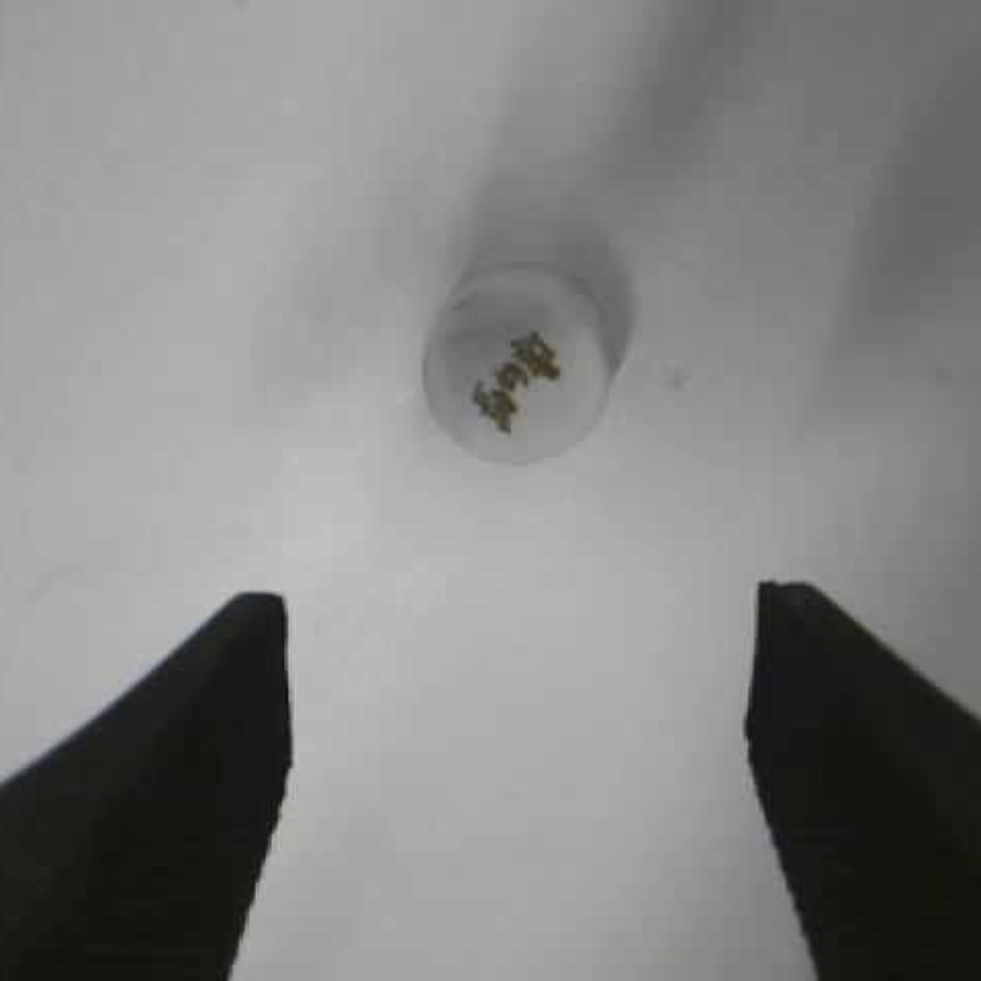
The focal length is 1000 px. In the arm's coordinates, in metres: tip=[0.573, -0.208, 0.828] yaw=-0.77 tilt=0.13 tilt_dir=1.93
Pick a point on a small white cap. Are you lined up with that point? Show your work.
Small white cap: at (516, 362)
Spot straight below the gripper: (548, 510)
Offset right in the picture ≈ -0.004 m
Offset up in the picture ≈ 0.028 m
Picture right, in the arm's axes = (cos(yaw), sin(yaw)) = (cos(-0.77), sin(-0.77)) = (0.718, -0.696)
Picture up, in the arm's axes = (-sin(yaw), cos(yaw)) = (0.696, 0.718)
Move = offset right · picture right + offset up · picture up = -0.004 · (0.718, -0.696) + 0.028 · (0.696, 0.718) = (0.017, 0.023) m
New position = tip + move = (0.573, -0.208) + (0.017, 0.023) = (0.590, -0.185) m
Distance to move = √(0.017² + 0.023²) = 0.029 m
Lined up (within 0.02 m)? 0.029 ≥ 0.02, so no
